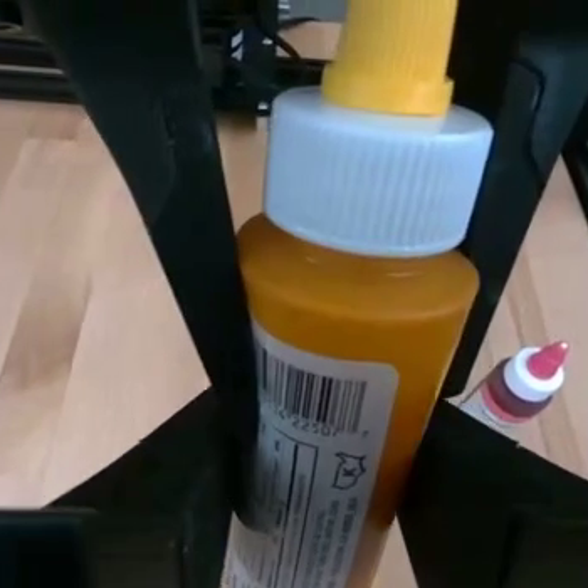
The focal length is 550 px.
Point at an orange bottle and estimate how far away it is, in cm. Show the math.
Location: (358, 276)
Endpoints: (247, 294), (466, 314)
Apparent span = √((466 - 247)² + (314 - 294)²) = 220 px
True span ≈ 3.0 cm
Distance from the camera = focal length · true span / apparent span = 550 · 3.0 / 220 = 7.5 cm
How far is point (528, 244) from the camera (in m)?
0.473
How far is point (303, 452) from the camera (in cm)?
8.2
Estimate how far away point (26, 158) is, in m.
0.487
